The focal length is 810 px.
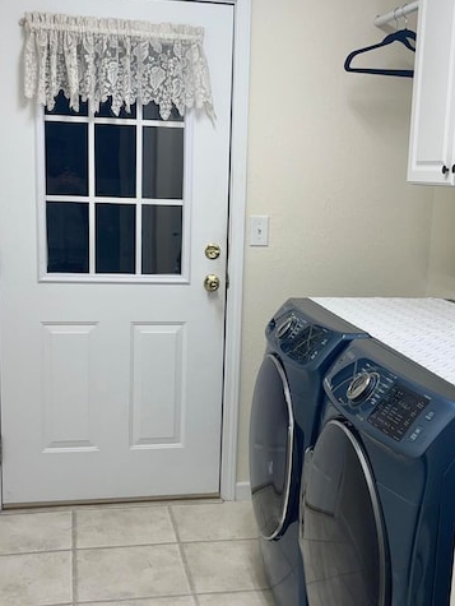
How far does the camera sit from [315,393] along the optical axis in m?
2.11

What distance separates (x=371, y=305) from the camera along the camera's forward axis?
2.67 meters

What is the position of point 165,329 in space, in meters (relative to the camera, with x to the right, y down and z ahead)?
(-0.25, 0.11, 3.20)

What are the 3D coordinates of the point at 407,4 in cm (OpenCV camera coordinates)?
(66, -110, 299)

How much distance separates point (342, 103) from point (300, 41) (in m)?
0.28

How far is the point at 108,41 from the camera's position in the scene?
2960mm

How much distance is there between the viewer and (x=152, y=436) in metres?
3.26

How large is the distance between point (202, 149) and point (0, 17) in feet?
2.75

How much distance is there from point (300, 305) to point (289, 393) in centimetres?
41

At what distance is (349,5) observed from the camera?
10.2 feet

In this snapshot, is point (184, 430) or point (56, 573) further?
point (184, 430)

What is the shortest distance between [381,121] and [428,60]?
24.2 inches

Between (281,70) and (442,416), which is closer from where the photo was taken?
(442,416)

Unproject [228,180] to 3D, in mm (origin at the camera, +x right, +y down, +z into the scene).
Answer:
(6, -471, 3132)

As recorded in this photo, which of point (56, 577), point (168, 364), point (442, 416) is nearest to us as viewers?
point (442, 416)

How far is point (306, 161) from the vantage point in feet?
10.4

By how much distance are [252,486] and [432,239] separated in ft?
4.33

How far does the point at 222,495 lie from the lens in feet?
11.0

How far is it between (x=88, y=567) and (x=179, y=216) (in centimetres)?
133

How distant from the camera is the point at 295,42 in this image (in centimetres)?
310

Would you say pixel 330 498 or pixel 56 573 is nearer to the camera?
pixel 330 498

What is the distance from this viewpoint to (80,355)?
3163 millimetres

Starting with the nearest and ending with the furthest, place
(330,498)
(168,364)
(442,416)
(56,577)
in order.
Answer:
(442,416) → (330,498) → (56,577) → (168,364)
